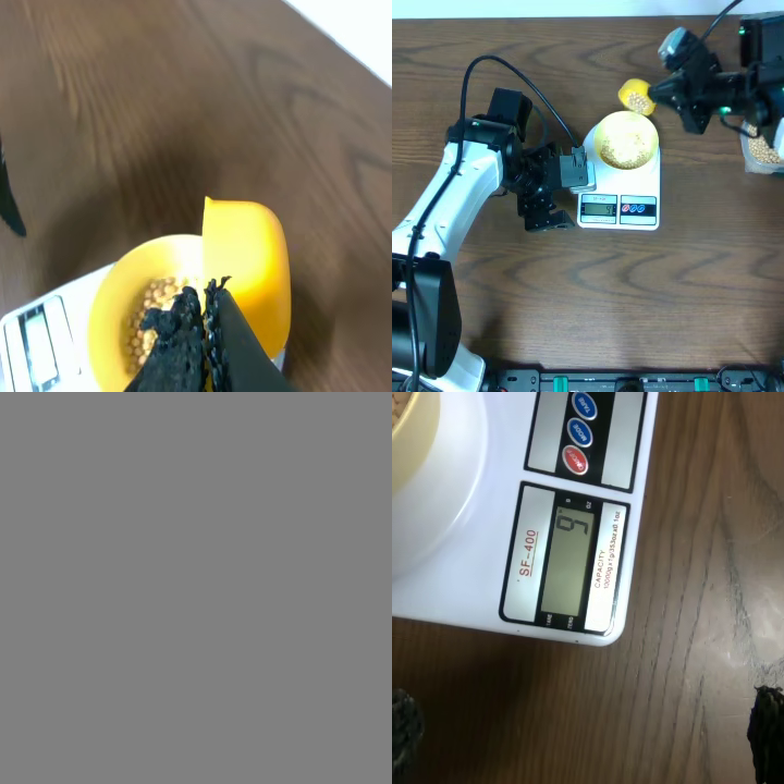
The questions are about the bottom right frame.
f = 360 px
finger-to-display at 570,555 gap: 94 mm.
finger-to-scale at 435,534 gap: 109 mm.
